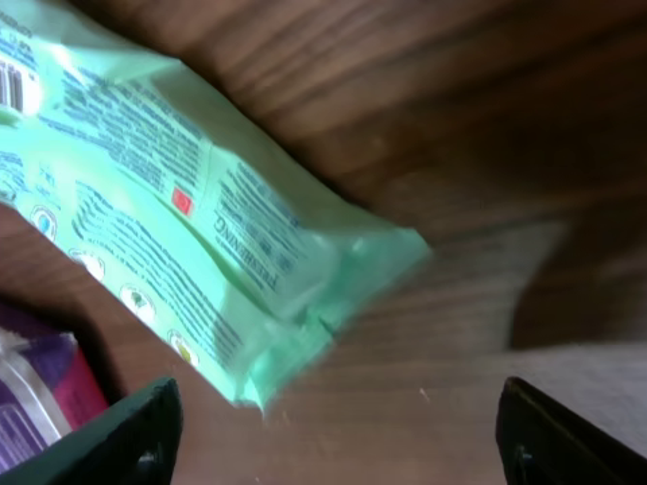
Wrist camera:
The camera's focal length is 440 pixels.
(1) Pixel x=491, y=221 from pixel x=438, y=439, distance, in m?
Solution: Somewhere around 0.073 metres.
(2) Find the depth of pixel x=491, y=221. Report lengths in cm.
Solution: It's 9.1 centimetres away.
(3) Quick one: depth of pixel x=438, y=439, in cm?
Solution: Around 12.8 centimetres.
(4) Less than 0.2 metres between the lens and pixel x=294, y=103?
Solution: Yes
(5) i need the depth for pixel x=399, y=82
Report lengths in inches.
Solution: 3.4 inches, roughly.
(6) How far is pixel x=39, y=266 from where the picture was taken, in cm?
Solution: 19.1 centimetres.
